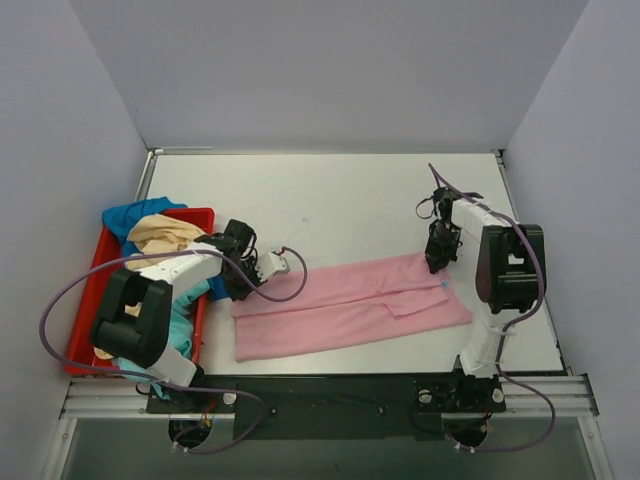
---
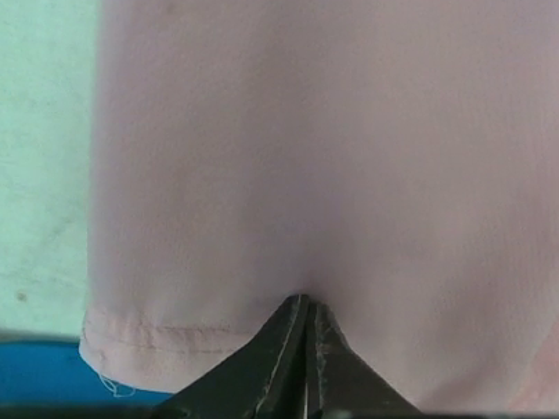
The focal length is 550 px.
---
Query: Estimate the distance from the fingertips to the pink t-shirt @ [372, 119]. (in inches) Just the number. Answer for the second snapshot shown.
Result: 2
